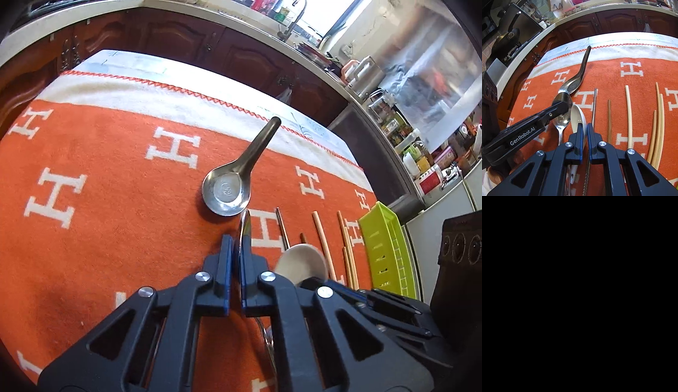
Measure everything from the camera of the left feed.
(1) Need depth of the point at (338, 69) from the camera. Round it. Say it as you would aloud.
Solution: ninety-three centimetres
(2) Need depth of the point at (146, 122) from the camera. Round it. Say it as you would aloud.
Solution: sixteen centimetres
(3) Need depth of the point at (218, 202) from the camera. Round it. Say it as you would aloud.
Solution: fourteen centimetres
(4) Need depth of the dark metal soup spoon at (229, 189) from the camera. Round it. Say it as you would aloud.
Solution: fifteen centimetres
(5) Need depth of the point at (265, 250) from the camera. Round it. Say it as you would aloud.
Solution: fifteen centimetres
